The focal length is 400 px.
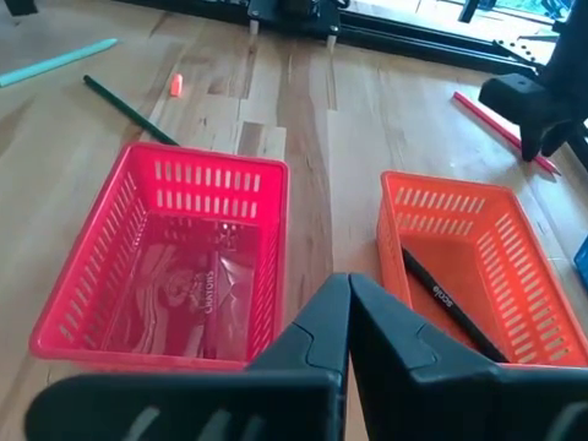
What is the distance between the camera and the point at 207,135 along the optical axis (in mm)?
384

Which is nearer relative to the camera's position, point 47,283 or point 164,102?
point 47,283

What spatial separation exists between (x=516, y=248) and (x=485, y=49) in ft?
1.490

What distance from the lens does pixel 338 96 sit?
1.546ft

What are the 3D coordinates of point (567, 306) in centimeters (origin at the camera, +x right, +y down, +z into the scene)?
(17.5, 5.5, 24.2)

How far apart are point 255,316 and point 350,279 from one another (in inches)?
6.94

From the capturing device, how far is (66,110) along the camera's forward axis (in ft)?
1.229

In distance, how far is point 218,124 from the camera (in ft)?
1.308

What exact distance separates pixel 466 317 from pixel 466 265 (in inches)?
2.28

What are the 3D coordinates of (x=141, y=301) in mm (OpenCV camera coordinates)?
(-98, 52, 260)

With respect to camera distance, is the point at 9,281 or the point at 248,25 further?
the point at 248,25

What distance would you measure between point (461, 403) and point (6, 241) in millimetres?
316

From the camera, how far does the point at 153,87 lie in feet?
1.378

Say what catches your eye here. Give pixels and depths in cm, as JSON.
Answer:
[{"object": "dark pen", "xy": [452, 304], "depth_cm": 28.6}]

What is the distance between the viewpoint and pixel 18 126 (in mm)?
351

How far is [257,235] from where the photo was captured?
30.9cm

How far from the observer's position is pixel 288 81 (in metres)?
0.473
